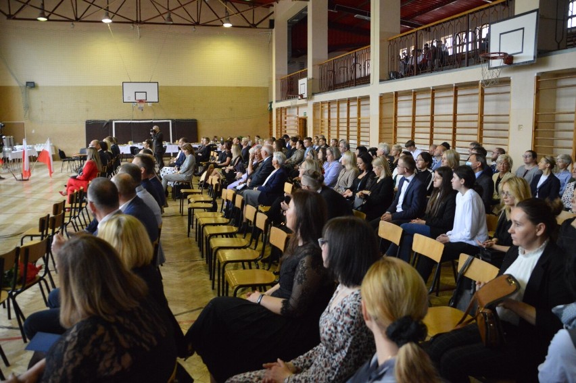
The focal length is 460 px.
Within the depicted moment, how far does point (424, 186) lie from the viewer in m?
5.47

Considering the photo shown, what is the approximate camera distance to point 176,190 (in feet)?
35.8

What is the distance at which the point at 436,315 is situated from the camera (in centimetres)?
307

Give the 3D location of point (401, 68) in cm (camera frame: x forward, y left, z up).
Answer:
(1308, -321, 347)

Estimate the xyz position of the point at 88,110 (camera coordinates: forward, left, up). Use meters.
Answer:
(21.19, 9.09, 3.70)

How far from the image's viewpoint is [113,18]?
20734 millimetres

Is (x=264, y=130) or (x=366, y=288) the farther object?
(x=264, y=130)

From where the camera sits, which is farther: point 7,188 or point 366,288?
point 7,188

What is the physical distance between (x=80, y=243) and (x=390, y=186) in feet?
15.5

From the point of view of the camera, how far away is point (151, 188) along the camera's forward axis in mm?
5660

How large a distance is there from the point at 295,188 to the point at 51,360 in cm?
563

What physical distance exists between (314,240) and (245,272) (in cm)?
130

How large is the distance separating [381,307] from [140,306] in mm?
961

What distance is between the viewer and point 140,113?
21797mm

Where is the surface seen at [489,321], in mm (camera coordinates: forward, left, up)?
(2322, -1010, -653)

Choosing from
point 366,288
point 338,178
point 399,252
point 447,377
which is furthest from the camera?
point 338,178

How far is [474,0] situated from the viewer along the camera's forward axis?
17.1 meters

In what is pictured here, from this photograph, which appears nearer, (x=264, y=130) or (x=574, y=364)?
(x=574, y=364)

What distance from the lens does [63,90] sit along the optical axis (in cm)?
2066

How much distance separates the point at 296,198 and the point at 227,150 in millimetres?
9948

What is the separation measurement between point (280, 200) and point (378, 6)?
7.78m

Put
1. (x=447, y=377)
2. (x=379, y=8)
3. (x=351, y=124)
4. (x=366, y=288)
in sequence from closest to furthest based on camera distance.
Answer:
(x=366, y=288), (x=447, y=377), (x=379, y=8), (x=351, y=124)

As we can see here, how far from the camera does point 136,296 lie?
6.14ft
